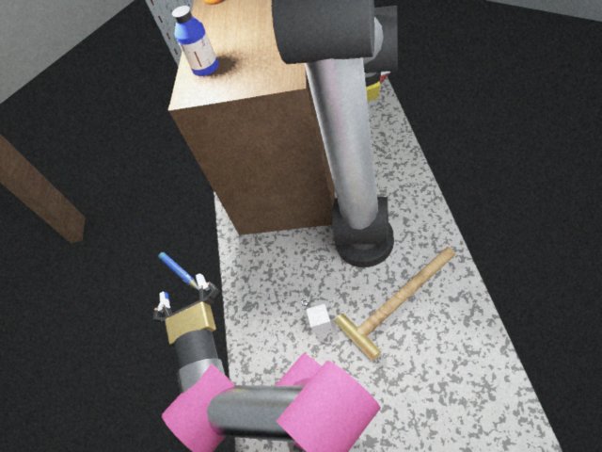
Is the separation between the marker near (178, 270) and the camera under 38 cm? True or false? -> False.
What's the distance to the point at (251, 436) from the camera position? Report lengths in centimetres. -> 66.8
Between the bottle near (194, 42) and the cube near (319, 318), which is further from where the shot was taken? -> cube
depth of the hammer near (390, 306)
Report lengths in centimetres. -> 93.1
Need depth of the point at (269, 209) from the camera. Report lengths in centimetres. -> 104.7
depth of the point at (356, 242)
Report lengths in centimetres. -> 96.4
Which one is more distant from the lens: the point at (414, 153) or the point at (267, 198)? -> point at (414, 153)
